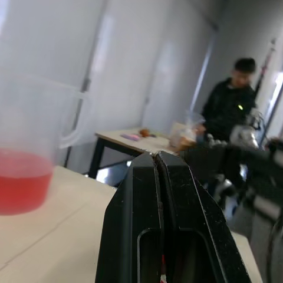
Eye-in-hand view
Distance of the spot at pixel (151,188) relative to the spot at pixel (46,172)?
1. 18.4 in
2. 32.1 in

1

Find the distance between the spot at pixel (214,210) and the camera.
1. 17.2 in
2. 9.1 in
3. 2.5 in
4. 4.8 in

3

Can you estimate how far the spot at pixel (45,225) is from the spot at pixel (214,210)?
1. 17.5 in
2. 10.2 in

1

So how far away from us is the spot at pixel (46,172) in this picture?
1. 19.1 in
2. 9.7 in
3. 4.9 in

1

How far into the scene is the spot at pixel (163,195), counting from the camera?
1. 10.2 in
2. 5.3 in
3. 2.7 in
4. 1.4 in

3

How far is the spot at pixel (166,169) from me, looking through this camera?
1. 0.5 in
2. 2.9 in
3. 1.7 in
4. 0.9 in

2

